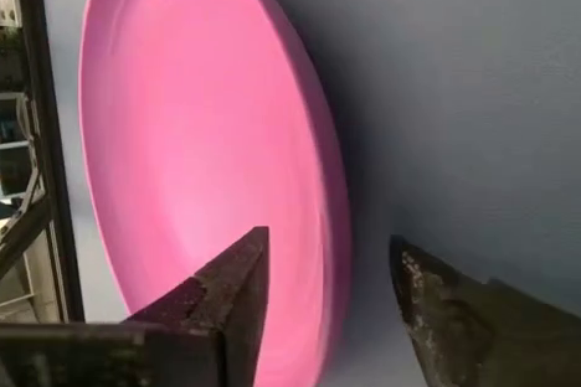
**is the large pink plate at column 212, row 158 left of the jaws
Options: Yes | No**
Yes

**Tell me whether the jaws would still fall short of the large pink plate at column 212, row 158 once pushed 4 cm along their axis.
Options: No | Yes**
Yes

